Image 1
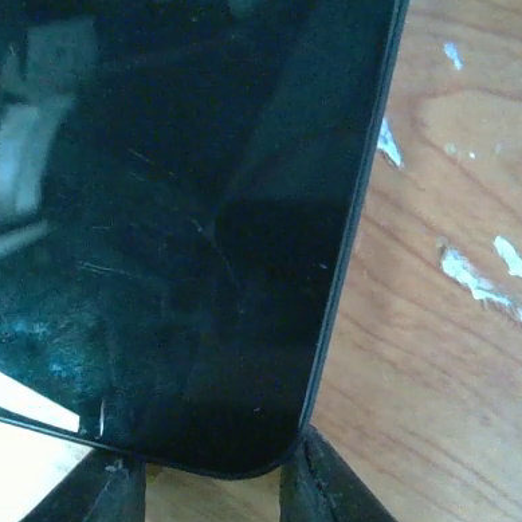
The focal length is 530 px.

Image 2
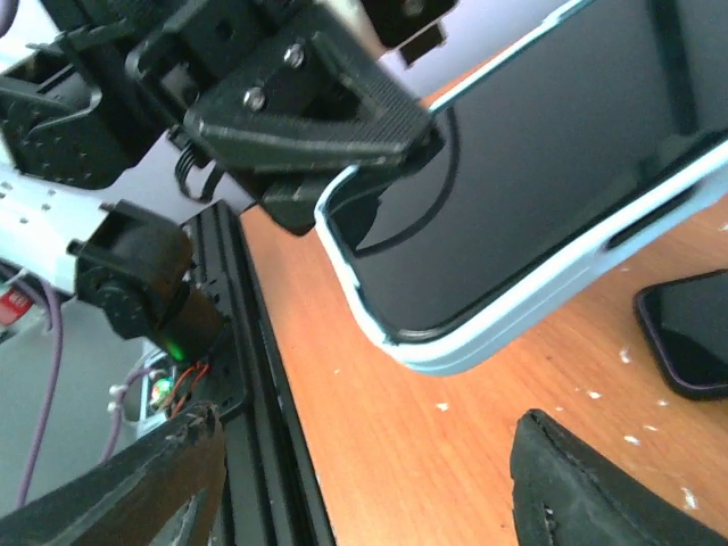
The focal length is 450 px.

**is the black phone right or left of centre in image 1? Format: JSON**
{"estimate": "left"}

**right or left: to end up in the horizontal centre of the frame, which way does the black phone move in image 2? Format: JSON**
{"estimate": "left"}

